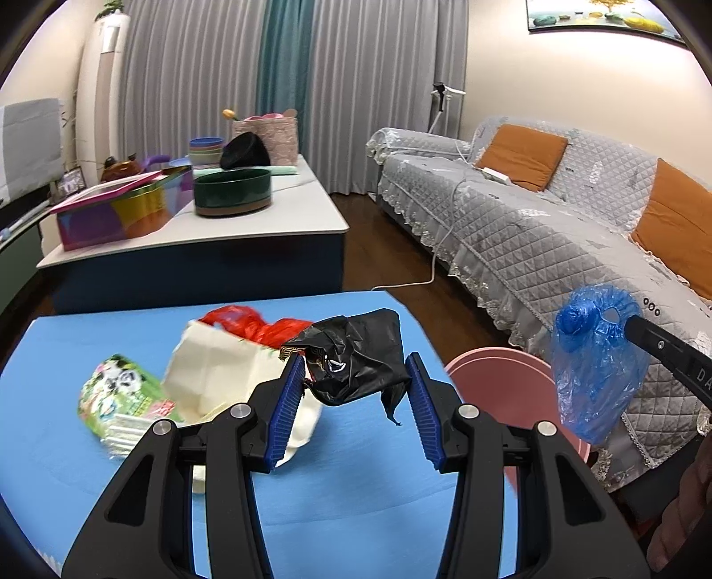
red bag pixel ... (249, 323)
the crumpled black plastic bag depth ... 11 centimetres
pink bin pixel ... (503, 370)
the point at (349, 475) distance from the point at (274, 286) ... 27 centimetres
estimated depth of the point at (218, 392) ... 19 centimetres
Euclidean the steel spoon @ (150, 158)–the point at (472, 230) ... not in this picture
